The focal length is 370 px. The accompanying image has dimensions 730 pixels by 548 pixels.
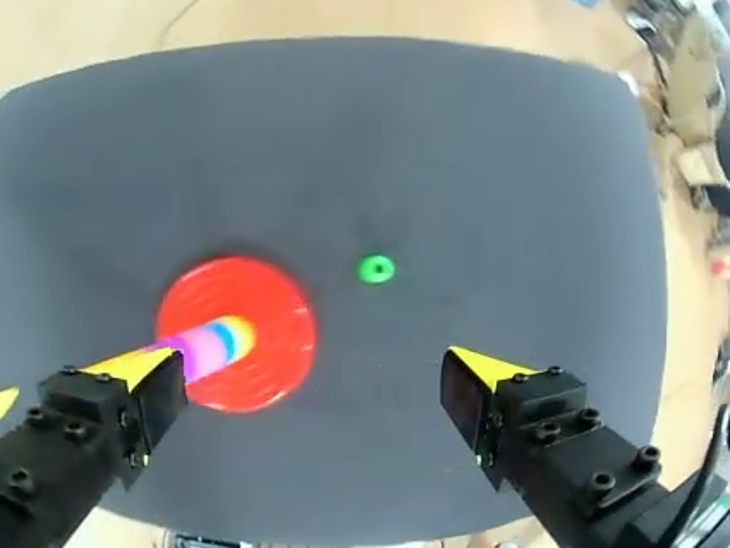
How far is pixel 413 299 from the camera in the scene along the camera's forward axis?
399 millimetres

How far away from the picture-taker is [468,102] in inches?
16.21

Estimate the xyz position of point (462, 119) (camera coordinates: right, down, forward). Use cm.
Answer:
(12.5, -18.7, 41.0)

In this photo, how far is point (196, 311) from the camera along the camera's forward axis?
1.162ft

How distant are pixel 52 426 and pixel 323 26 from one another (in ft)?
4.715

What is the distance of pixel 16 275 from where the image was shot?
1.134 feet

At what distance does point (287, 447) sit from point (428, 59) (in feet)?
1.671

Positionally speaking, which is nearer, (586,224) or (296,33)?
(586,224)

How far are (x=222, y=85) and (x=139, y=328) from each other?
1.048 feet

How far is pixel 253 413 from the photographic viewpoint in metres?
0.378

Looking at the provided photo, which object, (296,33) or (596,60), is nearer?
(296,33)

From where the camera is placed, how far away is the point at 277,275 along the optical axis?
0.370 metres

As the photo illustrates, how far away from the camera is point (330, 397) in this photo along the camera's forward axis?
0.387 m

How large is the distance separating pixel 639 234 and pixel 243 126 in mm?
576

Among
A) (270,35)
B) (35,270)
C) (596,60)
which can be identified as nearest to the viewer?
(35,270)

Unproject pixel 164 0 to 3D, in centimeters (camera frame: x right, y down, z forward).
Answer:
(-86.8, -118.9, 107.7)

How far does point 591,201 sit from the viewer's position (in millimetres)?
424

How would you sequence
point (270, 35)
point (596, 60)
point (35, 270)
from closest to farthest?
point (35, 270)
point (270, 35)
point (596, 60)

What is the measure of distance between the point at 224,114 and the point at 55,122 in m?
0.290

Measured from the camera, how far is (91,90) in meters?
0.365

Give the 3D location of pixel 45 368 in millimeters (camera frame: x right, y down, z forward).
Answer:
(-434, 153, 348)

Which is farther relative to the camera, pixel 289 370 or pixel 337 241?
pixel 337 241

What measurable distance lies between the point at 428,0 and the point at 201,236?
4.546 ft
